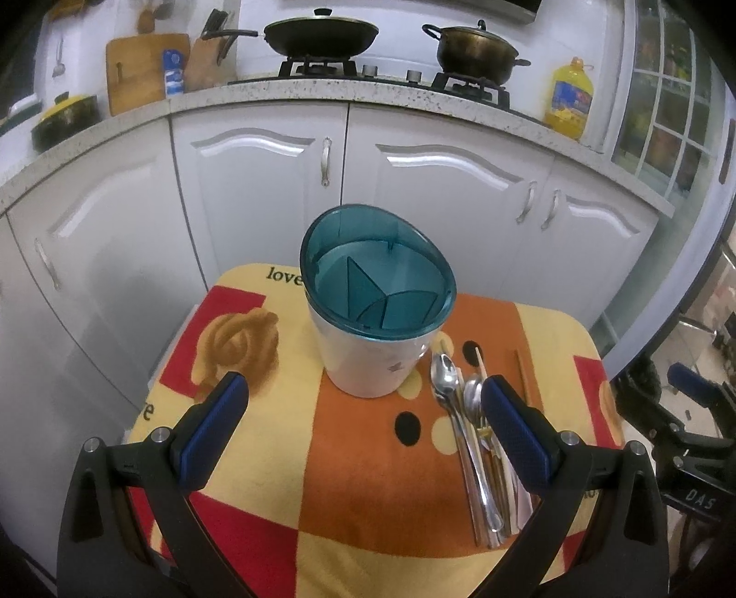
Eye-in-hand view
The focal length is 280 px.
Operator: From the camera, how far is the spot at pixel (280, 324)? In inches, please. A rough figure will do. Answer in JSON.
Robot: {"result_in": 13}
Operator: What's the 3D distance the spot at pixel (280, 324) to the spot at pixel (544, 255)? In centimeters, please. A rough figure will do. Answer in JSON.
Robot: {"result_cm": 65}
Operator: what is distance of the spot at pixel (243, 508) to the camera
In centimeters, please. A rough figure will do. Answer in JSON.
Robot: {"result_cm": 17}
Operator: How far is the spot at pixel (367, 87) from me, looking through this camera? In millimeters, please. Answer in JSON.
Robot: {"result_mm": 406}
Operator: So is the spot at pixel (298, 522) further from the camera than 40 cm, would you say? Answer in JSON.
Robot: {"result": false}
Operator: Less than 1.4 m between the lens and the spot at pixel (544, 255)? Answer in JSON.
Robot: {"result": true}
